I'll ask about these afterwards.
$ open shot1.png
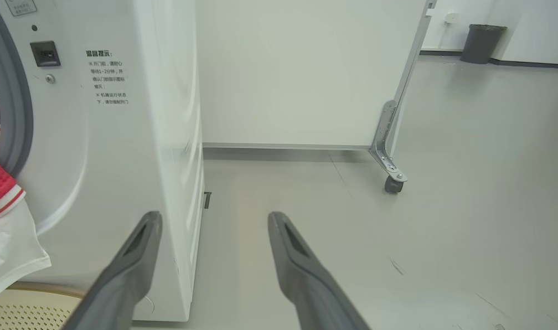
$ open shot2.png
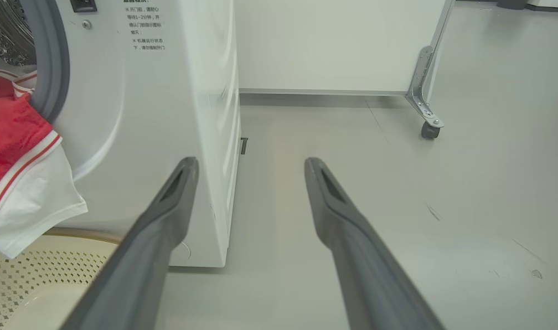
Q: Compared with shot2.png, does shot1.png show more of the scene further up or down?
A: up
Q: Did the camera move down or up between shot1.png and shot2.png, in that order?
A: down
